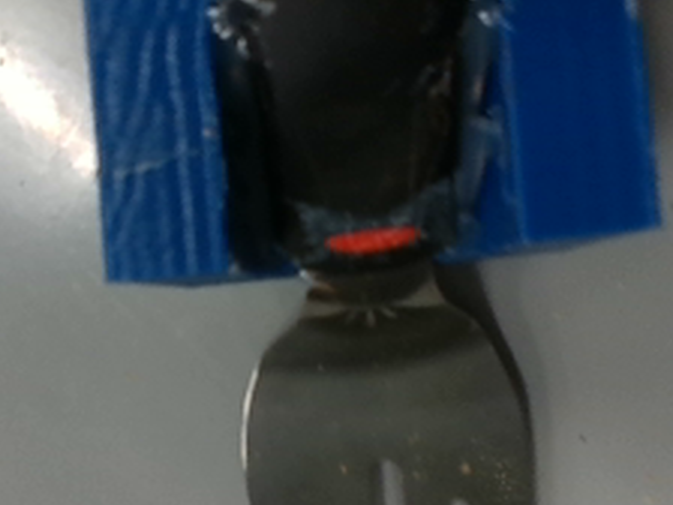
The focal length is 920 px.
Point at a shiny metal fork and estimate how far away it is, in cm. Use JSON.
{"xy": [386, 374], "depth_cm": 13.4}
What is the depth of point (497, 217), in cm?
9.0
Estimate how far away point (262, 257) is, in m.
0.096
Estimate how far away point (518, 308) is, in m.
0.133
